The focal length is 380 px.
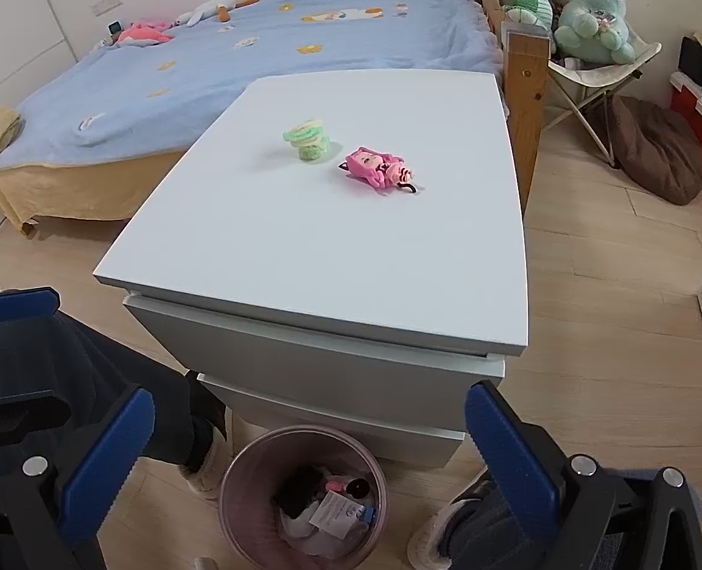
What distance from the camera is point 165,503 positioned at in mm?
577

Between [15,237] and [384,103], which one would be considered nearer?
[384,103]

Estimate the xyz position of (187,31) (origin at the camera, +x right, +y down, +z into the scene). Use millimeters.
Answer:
(-701, -1149, 1285)

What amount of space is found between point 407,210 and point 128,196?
0.842 metres

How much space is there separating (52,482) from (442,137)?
1.185 feet

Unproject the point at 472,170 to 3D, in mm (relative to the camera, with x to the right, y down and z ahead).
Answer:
(103, -94, 291)

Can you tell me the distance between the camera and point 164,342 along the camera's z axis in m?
0.374

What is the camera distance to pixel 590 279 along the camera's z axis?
766 mm

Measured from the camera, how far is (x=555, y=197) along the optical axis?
93.8 centimetres

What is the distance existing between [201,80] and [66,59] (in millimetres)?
1939

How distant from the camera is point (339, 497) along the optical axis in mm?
528

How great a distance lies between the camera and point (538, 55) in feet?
1.241

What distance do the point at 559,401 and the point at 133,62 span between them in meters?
1.784

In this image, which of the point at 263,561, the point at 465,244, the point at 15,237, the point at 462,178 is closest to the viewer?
the point at 465,244

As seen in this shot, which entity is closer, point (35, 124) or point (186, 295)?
point (186, 295)

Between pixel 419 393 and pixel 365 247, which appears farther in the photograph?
pixel 419 393

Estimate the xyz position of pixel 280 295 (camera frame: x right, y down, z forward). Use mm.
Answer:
(-46, 7, 240)

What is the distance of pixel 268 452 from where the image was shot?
1.557ft

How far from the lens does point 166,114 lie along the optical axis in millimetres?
642

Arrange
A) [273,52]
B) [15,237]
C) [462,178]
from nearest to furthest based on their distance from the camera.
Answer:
[462,178], [273,52], [15,237]

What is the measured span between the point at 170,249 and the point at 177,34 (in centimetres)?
165.4

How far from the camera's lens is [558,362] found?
66.6 cm

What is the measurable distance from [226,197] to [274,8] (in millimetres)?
1397
